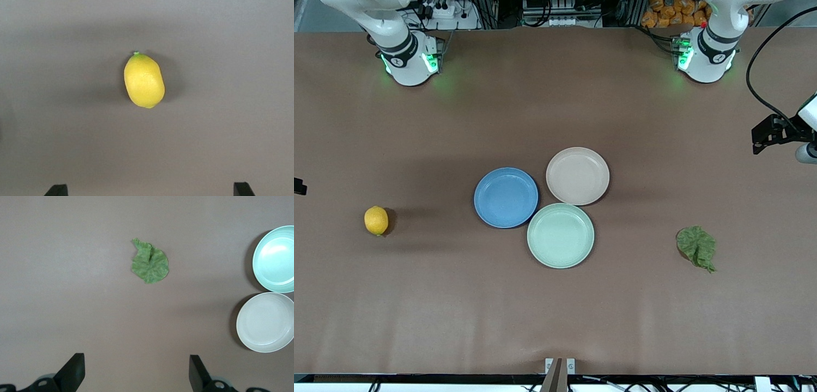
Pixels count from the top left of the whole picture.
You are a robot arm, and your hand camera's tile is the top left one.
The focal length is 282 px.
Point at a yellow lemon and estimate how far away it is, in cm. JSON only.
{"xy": [144, 80], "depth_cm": 42.7}
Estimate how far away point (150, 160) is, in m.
0.529
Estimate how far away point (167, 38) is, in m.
0.465
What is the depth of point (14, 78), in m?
0.483
